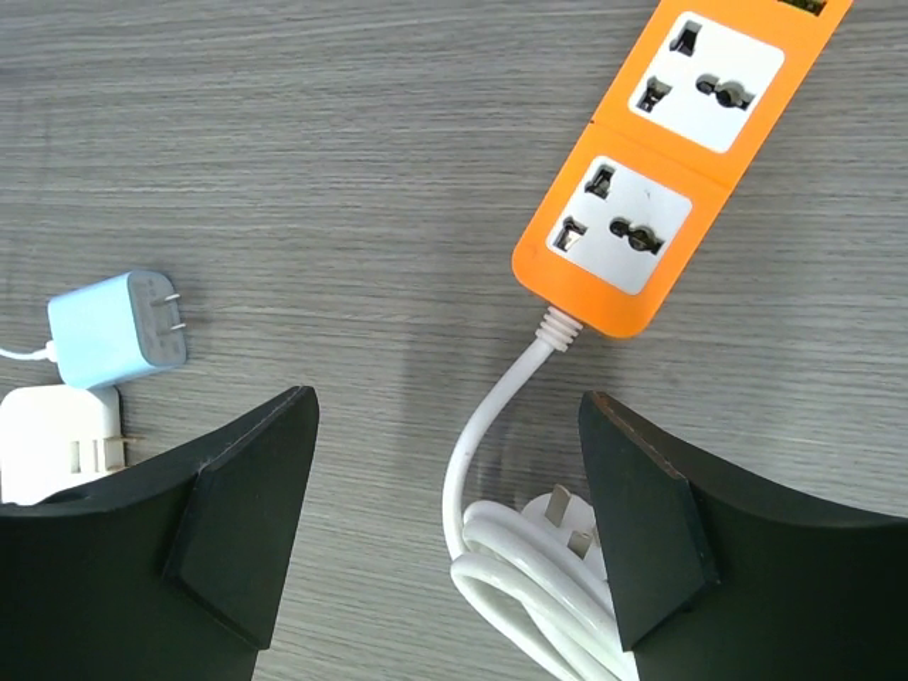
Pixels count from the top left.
A person faces the camera. To push the orange socket strip toward the light blue plug, which way should they slide it, their right or left? Right
From the camera's view, which side of the light blue plug should you push, right or left, to slide it toward the orange socket strip? Left
